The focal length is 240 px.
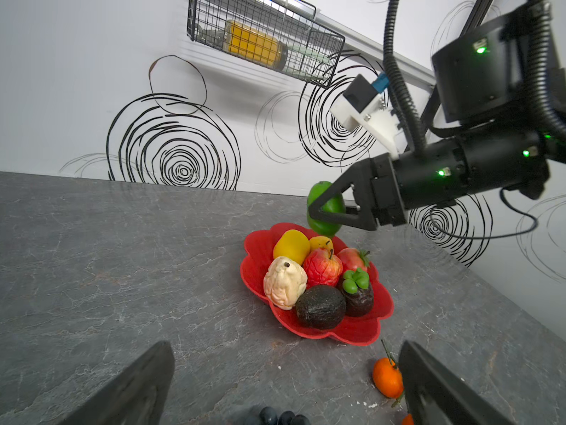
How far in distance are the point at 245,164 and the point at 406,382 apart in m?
0.660

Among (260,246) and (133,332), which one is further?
(260,246)

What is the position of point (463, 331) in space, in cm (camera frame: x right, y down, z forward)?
(33.7, 20.8, 43.4)

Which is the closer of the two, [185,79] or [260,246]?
[260,246]

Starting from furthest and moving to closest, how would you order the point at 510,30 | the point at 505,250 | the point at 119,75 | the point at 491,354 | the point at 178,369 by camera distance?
the point at 505,250 > the point at 119,75 > the point at 491,354 > the point at 178,369 > the point at 510,30

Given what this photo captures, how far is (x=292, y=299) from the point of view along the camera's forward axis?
1.099 ft

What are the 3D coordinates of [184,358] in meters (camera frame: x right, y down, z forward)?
(-0.113, 0.157, 0.273)

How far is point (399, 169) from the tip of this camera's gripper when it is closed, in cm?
19.8

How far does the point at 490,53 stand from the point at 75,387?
1.474 ft

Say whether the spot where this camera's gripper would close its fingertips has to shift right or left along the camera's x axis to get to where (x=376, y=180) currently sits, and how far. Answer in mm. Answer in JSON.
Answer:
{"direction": "right", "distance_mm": 88}

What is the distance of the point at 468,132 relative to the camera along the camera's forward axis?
210 mm

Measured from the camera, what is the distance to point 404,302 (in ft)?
1.501

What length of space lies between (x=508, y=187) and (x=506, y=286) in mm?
608

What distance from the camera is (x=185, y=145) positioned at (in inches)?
24.39

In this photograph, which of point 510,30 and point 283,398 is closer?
point 510,30

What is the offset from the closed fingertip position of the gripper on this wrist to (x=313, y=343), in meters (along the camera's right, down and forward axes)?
(0.042, 0.121, 0.239)

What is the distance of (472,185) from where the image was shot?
21.1cm

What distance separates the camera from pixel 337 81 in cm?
68.1

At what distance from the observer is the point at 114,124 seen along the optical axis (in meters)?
0.547

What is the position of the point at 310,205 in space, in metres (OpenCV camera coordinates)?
(0.033, -0.008, 0.287)

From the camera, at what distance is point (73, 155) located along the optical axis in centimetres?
54.0

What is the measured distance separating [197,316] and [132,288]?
9.8cm

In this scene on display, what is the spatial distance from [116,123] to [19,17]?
0.196 m

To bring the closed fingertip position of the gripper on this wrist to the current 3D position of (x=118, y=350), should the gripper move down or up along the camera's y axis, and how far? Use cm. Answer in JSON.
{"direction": "down", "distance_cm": 9.0}

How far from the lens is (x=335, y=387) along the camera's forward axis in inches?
11.36

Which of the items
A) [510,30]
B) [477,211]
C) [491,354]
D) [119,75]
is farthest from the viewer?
[477,211]

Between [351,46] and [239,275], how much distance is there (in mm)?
601
